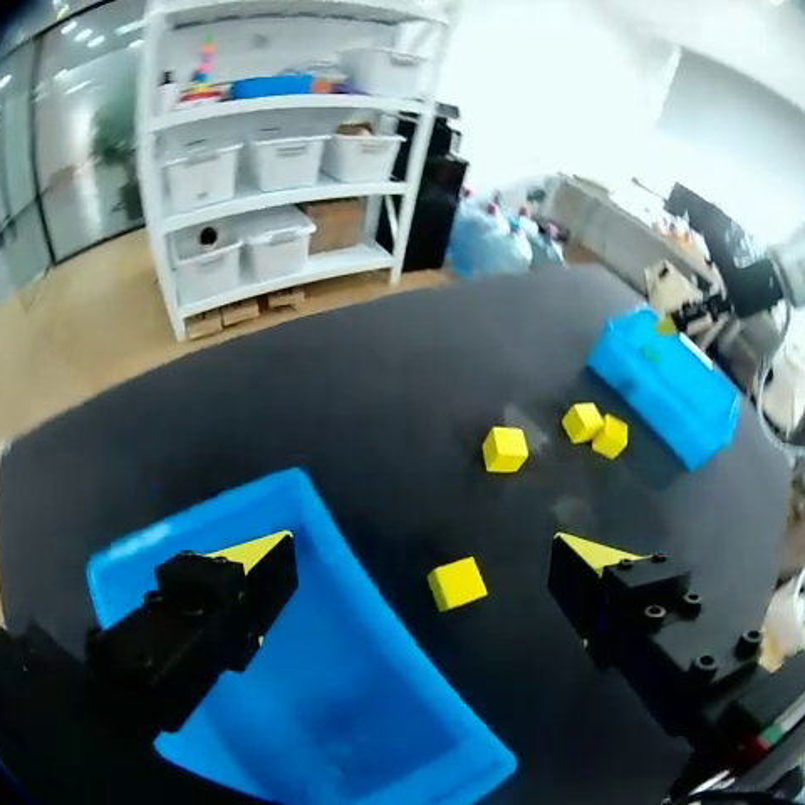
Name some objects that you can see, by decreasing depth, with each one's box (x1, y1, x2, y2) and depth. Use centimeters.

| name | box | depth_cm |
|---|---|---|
| white storage shelf | [179, 243, 394, 319] | 158.0 |
| cardboard box | [302, 200, 364, 255] | 145.6 |
| cardboard box | [216, 300, 260, 329] | 134.9 |
| white plastic bin | [233, 206, 315, 282] | 123.0 |
| white plastic bin | [324, 134, 404, 183] | 112.7 |
| white plastic bin | [169, 221, 243, 304] | 108.5 |
| white plastic bin | [250, 134, 330, 191] | 100.4 |
| white storage shelf | [164, 176, 408, 233] | 100.4 |
| white plastic bin | [164, 143, 242, 213] | 84.6 |
| blue plastic tray | [587, 309, 740, 470] | 38.9 |
| yellow cube | [562, 402, 604, 444] | 34.2 |
| yellow cube | [592, 414, 629, 460] | 33.6 |
| yellow cube | [483, 426, 528, 473] | 29.8 |
| yellow cube | [428, 557, 488, 612] | 22.0 |

